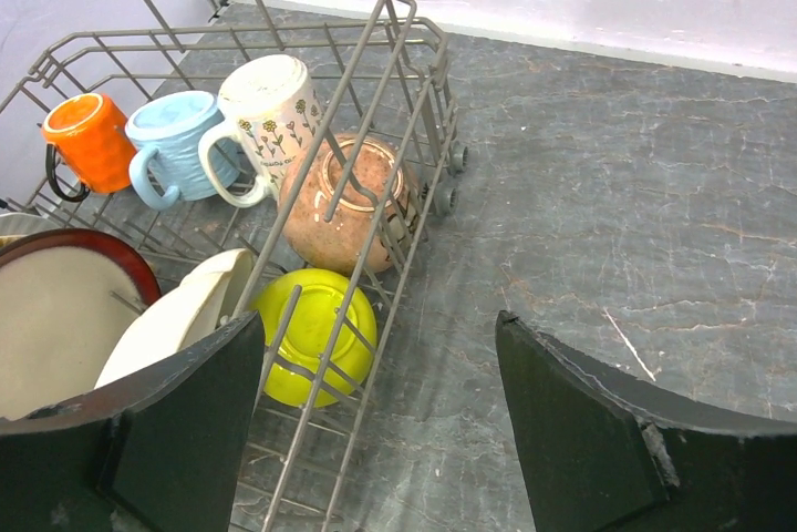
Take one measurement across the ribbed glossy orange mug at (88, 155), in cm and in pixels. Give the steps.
Physical size ≈ 10.9 cm
Edge pixels: (73, 98), (99, 192)
Apparent size = sqrt((99 - 73)^2 + (192 - 98)^2) = 98 px
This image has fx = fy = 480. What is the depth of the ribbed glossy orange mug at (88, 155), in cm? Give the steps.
Depth = focal length * physical size / apparent size = 480 * 10.9 / 98 = 53.4 cm
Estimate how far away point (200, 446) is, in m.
0.098
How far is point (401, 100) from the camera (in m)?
0.586
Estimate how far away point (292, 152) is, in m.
0.440
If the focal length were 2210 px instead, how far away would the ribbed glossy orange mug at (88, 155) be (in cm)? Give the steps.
Depth = focal length * physical size / apparent size = 2210 * 10.9 / 98 = 245.8 cm
